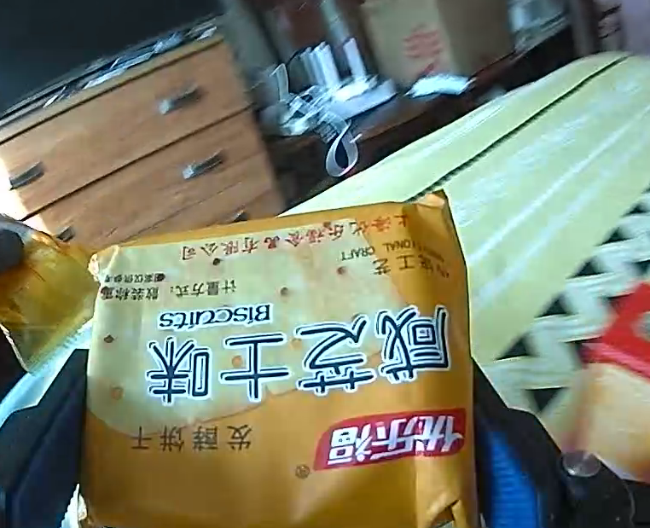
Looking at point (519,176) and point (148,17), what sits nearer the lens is point (519,176).
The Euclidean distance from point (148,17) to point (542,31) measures 1.4 metres.
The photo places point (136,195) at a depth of 1.2 metres.
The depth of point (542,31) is 1.7 metres.
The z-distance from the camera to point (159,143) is 1.2 metres.
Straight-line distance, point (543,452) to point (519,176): 0.8 metres.
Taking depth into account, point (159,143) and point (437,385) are 1.2 metres apart.
